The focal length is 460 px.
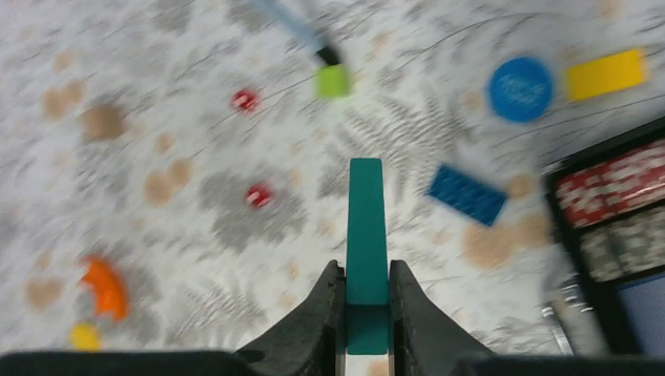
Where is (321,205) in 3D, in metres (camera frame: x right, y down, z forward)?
(-0.009, 0.017, 0.445)

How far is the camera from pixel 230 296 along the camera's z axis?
0.506 meters

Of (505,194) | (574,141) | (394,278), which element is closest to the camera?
(394,278)

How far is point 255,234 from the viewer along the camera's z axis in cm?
48.2

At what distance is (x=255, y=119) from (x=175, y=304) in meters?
0.243

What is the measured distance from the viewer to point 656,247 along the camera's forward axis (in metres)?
0.285

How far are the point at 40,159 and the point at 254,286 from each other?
34.2 cm

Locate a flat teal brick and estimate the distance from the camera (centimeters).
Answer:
[367,228], 15.1 centimeters

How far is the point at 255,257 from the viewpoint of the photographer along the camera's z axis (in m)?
0.485

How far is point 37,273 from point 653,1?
2.476 ft

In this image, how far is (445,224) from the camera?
1.294 ft

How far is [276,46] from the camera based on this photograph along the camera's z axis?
448mm

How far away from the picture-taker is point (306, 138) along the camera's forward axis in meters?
0.444

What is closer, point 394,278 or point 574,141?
point 394,278

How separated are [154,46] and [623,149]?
1.510ft

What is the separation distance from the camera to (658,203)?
0.970ft

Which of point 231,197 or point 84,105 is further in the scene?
point 84,105

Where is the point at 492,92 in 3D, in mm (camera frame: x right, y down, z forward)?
(130, -77, 364)
